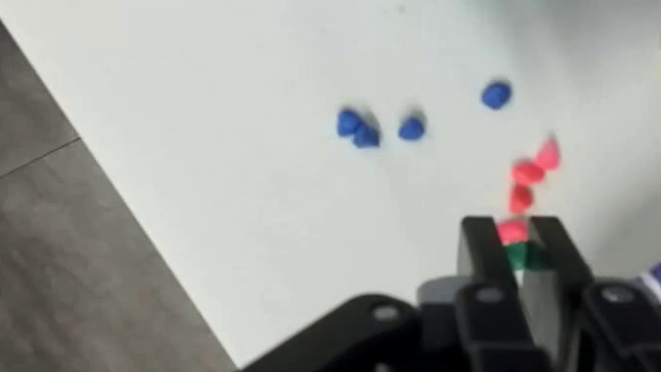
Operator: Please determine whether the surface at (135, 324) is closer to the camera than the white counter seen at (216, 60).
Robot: no
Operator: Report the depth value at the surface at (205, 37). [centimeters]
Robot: 22cm
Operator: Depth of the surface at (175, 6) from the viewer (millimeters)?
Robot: 215mm
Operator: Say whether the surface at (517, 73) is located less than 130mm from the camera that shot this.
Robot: no
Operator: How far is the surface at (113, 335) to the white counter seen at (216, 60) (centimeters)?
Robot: 116cm
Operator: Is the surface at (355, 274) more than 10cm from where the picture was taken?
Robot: yes
